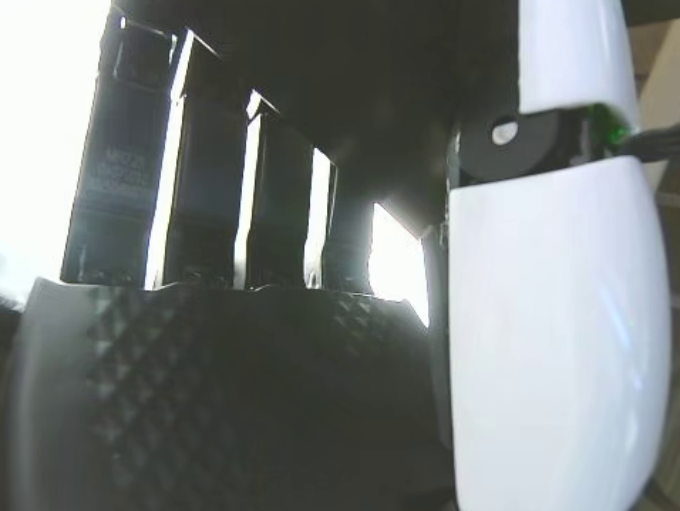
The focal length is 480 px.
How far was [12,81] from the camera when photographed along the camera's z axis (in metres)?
0.330

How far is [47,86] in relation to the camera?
1.122ft

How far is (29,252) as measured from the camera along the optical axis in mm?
380

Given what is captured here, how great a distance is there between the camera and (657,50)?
215.5 cm
